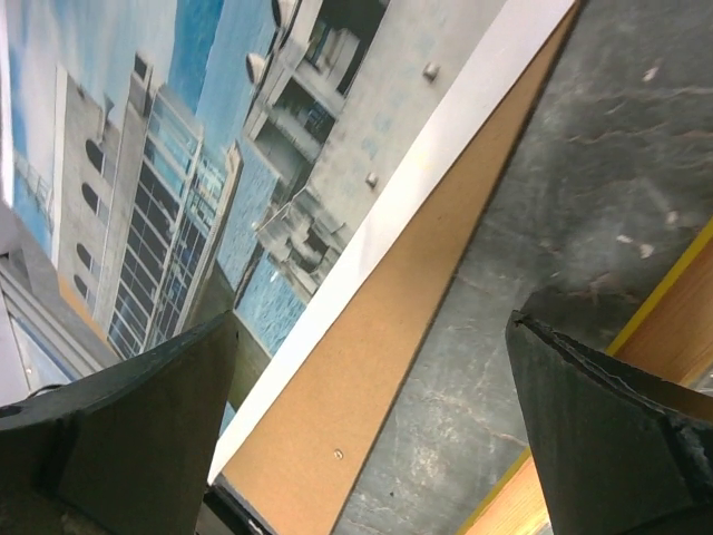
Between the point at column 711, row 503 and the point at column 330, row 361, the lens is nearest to the point at column 711, row 503.
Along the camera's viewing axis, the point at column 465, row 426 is 18.0cm out.
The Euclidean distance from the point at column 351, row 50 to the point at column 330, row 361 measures 12.8cm.
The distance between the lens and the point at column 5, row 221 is 52.2cm.
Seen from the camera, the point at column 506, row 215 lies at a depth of 14.1cm.
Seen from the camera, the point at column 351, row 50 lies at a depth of 15.6cm.
